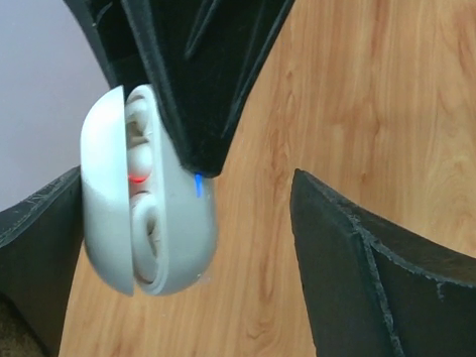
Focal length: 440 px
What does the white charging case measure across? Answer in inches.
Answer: Roughly 1.6 in.
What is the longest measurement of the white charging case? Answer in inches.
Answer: Approximately 2.5 in.
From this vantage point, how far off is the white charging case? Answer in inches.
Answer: Roughly 5.2 in from the viewpoint.
